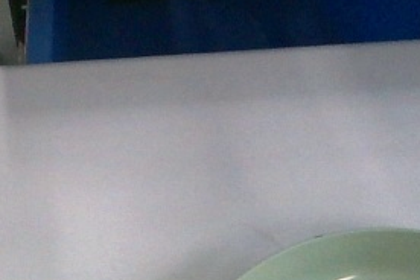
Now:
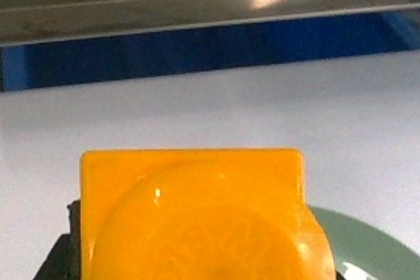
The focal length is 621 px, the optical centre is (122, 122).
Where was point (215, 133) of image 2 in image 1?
[294, 127]
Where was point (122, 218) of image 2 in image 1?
moved
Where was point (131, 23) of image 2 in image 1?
out of view
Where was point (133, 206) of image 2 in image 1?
moved
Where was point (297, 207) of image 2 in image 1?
moved
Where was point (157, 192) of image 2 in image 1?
moved
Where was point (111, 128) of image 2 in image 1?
[154, 115]
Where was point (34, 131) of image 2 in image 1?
[51, 115]
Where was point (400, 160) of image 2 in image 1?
out of view
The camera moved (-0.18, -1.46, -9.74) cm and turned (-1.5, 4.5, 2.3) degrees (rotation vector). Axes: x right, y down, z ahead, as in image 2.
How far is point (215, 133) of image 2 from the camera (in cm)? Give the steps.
In image 1: (294, 127)
Lens distortion: small
Corrected for the turn = (294, 127) rotated by (1.5, -4.5, -2.3) degrees = (242, 105)
Disparity in y = 105 - 133 = -28 px
Pixels from centre = 105 - 122 = -17 px
Depth = (focal length * move down - pixels from centre * move ahead) / disparity = (621 * (-1.46) - (-17) * (-9.74)) / (-28) = (-906.66 - 165.58) / (-28) = -1072.24 / (-28) = 38.3 cm
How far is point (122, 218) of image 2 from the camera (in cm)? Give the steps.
In image 1: it moved, so can't triangulate
Depth by eye: about 7.4 cm
